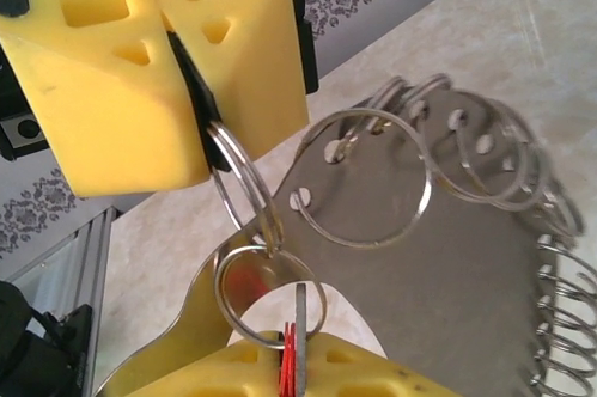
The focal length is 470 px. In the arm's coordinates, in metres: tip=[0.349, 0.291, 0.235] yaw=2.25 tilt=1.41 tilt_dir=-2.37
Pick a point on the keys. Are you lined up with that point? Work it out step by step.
Keys: at (291, 376)
Spot straight below the gripper: below the image
Offset right in the image ≈ 0.009 m
Offset up in the image ≈ -0.013 m (measured parallel to the ground, though from here the point appears above the landing spot)
Image right, in the arm's axes = (cos(yaw), sin(yaw)) = (cos(2.25), sin(2.25)) = (-0.628, 0.778)
Image up, in the arm's axes = (-sin(yaw), cos(yaw)) = (-0.778, -0.628)
Move = offset right × image right + offset up × image up = 0.009 × (-0.628, 0.778) + (-0.013) × (-0.778, -0.628) = (0.004, 0.015) m
Goal = tip + move = (0.349, 0.291) + (0.004, 0.015) = (0.353, 0.306) m
Distance to move = √(0.004² + 0.015²) = 0.016 m
Lined up (within 0.02 m)? 0.016 < 0.02, so yes
